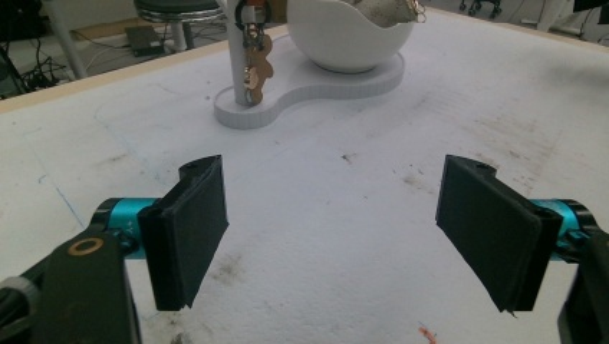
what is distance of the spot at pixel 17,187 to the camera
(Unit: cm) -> Somewhere near 21.0 cm.
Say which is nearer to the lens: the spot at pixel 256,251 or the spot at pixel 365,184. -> Looks like the spot at pixel 256,251.
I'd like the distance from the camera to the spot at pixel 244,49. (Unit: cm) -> Roughly 24.2 cm.
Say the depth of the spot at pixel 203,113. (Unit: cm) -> The depth is 28.8 cm.
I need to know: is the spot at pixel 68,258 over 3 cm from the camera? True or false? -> true
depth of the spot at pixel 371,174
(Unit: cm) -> It's about 23.6 cm away.
